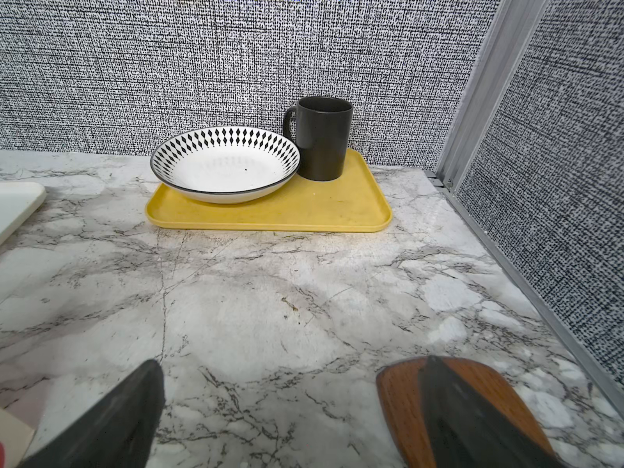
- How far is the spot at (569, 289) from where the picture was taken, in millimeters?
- 333 millimeters
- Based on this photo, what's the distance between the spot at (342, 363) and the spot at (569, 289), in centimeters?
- 30.2 centimeters
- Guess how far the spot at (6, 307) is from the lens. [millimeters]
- 211 millimeters
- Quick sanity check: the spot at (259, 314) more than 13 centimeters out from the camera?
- Yes
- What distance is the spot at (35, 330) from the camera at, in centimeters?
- 20.0 centimeters
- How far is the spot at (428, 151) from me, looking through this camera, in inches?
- 20.4 inches
